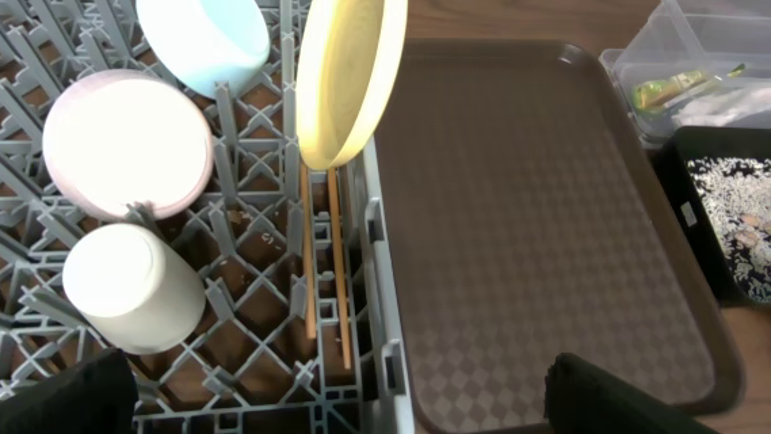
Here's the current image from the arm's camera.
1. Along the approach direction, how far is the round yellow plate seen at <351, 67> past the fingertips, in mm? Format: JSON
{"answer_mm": 298}
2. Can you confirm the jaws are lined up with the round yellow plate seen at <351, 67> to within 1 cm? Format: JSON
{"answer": false}
